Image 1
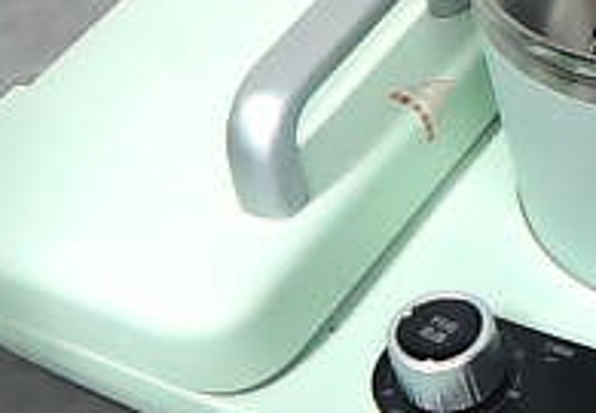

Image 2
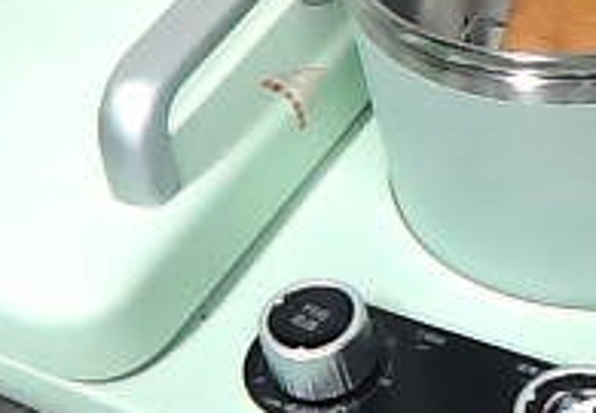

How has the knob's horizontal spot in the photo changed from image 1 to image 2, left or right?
Left.

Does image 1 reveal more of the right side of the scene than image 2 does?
No.

